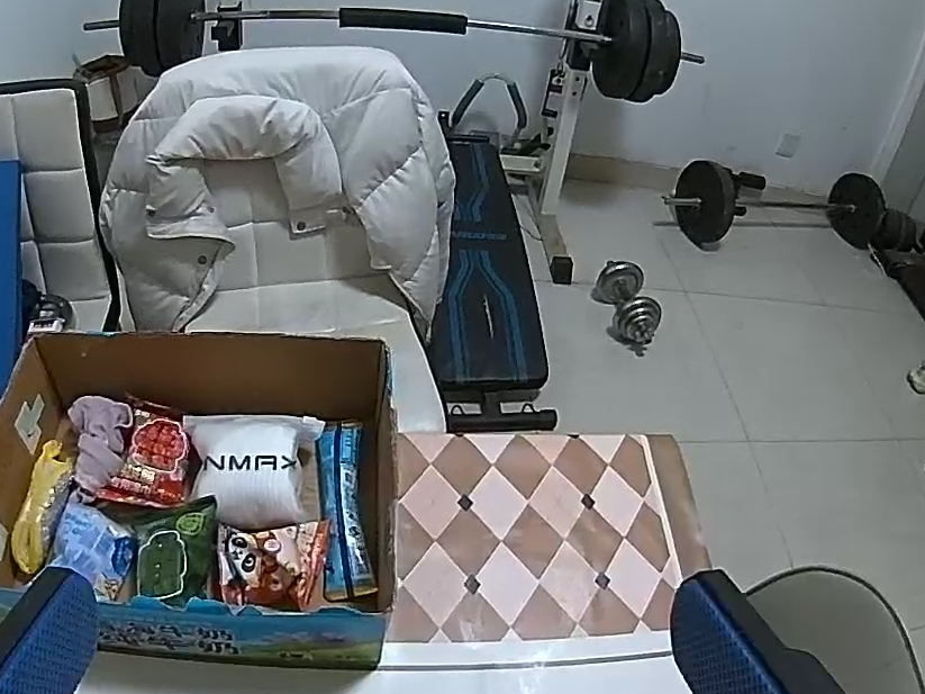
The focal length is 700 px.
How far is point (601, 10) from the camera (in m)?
1.623
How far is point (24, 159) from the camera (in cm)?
102.8
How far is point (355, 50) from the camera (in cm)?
105.2
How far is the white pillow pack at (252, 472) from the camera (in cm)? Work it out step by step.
True size ≈ 9.5 cm
Edge pixels: (252, 416), (252, 529)
Apparent size = 529 - 416 = 113 px
Depth = focal length × true size / apparent size = 700 × 9.5 / 113 = 58.8 cm
